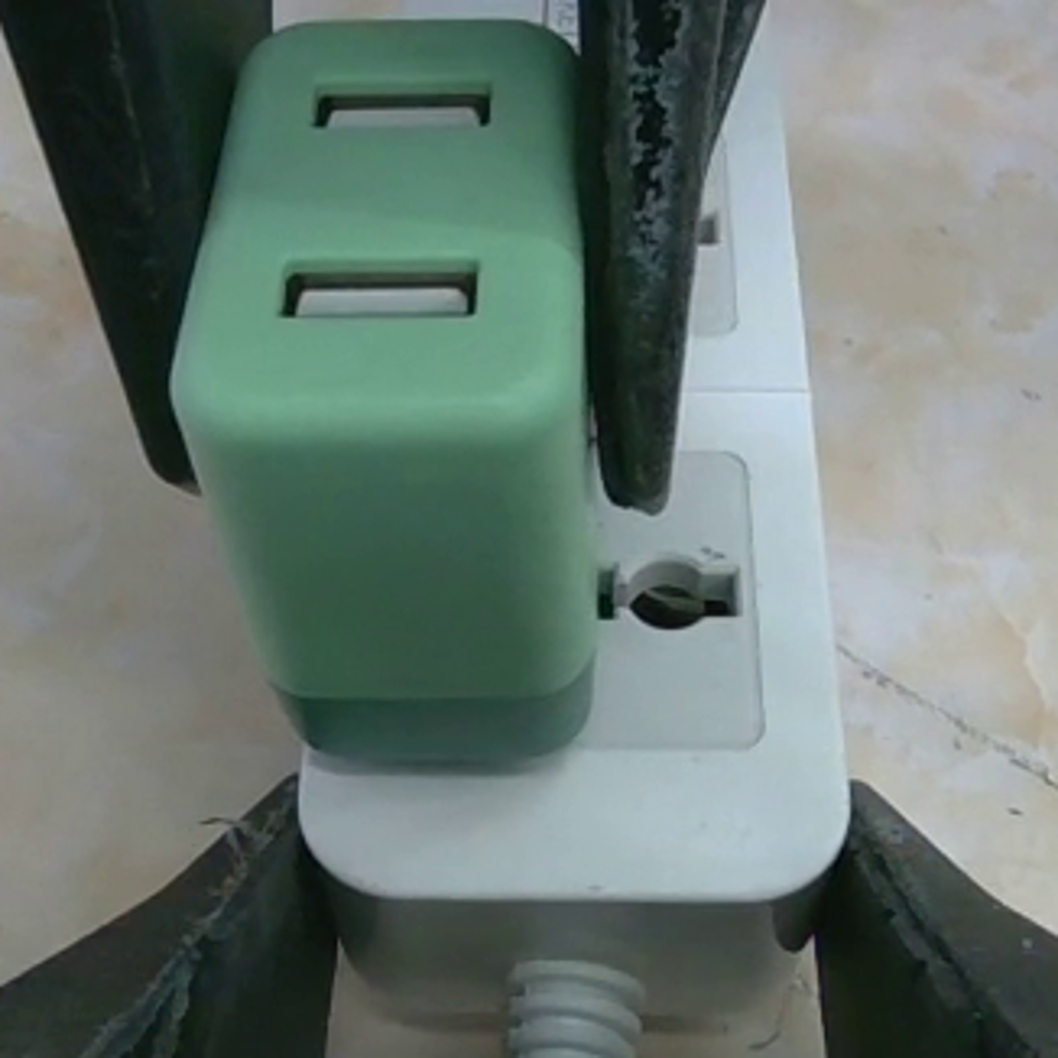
<question>To bring the white power strip horizontally closer to the green two-port plug, is moving it rightward in the image the wrong way?</question>
<answer>Yes</answer>
<question>If a vertical crop line were drawn between the white power strip and the green two-port plug, which side, left or right, should you keep to retain the white power strip?</question>
<answer>Right</answer>
<question>If the photo is cropped starting at the upper edge, would the green two-port plug be removed before the white power strip?</question>
<answer>Yes</answer>
